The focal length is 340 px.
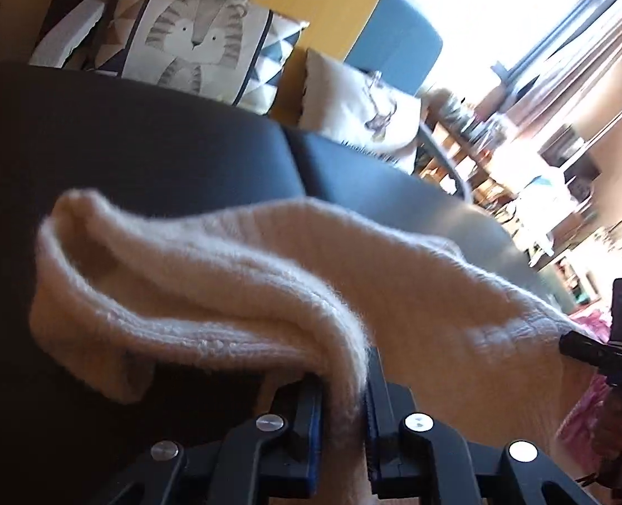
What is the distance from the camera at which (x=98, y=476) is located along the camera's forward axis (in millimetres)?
145

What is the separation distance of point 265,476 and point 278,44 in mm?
975

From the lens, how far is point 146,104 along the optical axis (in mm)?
393

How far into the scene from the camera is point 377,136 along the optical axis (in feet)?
3.517

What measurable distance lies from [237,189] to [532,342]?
333 mm

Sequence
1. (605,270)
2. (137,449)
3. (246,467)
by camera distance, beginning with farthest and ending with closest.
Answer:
(605,270) → (137,449) → (246,467)

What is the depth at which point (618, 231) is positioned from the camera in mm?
2059

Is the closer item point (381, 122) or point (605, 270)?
point (381, 122)

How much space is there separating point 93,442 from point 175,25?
0.862 metres

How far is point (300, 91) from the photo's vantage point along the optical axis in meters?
1.000

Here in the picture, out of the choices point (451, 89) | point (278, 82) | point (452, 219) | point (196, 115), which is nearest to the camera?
point (196, 115)

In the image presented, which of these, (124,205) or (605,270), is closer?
(124,205)

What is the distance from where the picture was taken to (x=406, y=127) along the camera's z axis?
45.43 inches

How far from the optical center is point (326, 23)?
2.992ft

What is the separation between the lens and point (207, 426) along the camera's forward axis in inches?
7.86

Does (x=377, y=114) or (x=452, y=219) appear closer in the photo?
(x=452, y=219)

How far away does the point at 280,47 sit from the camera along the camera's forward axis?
0.827m

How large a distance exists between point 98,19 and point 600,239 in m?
3.454

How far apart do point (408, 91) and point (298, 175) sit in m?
1.015

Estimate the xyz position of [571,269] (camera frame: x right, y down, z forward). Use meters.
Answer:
(2.186, 0.132, 2.282)

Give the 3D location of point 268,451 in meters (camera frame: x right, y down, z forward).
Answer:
(-0.012, 0.050, 0.075)

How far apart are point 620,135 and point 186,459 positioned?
350.0cm

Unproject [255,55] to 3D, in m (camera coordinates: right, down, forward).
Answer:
(-0.156, -0.520, 0.794)
